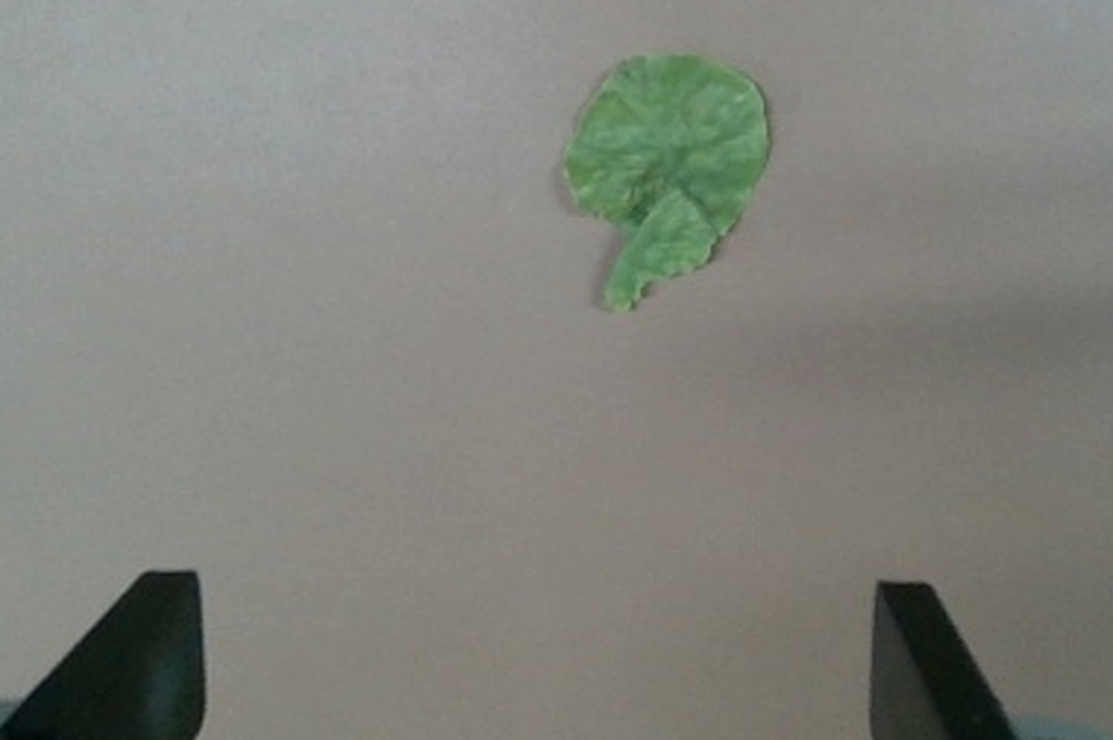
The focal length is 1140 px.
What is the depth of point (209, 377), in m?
0.659
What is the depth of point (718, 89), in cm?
63.7
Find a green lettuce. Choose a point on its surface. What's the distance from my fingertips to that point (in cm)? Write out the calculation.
Where the fingertips would meet: pixel (539, 639), depth ≈ 16.4 cm
Green lettuce: pixel (671, 145), depth ≈ 64.1 cm
Forward = object depth - fingertip depth = 64.1 - 16.4 = 47.7 cm
Right of the fingertips ≈ 4.4 cm
Down from the fingertips ≈ -9.8 cm
Distance = sqrt(forward^2 + right^2 + down^2) = sqrt(47.7^2 + 4.4^2 + (-9.8)^2) = 48.9 cm
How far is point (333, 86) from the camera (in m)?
0.641
